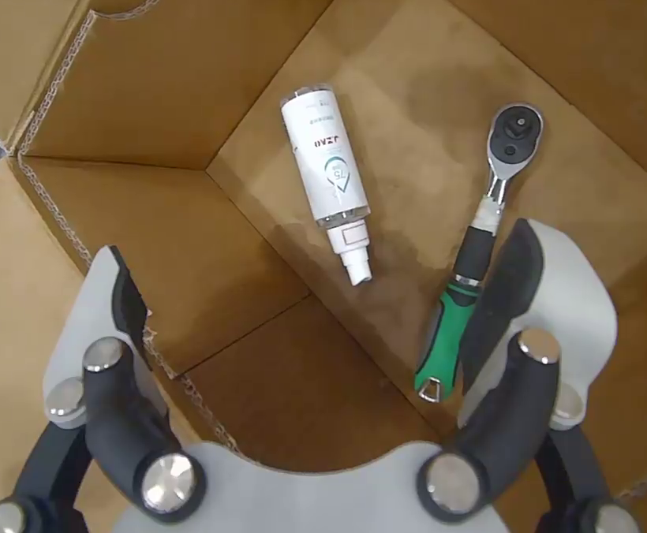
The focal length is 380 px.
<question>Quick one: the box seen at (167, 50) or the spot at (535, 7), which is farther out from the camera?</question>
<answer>the box seen at (167, 50)</answer>
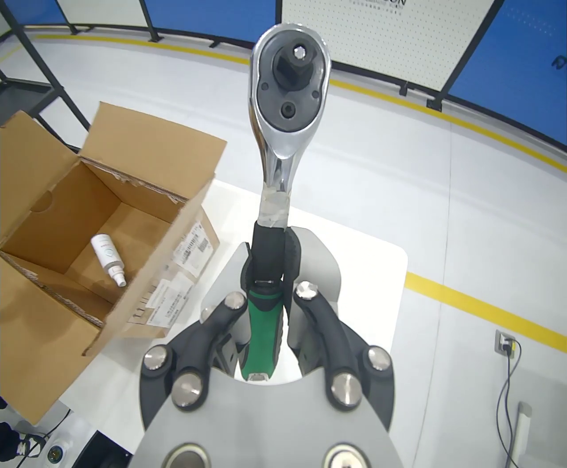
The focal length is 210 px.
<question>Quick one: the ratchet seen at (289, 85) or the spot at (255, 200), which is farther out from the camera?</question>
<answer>the spot at (255, 200)</answer>
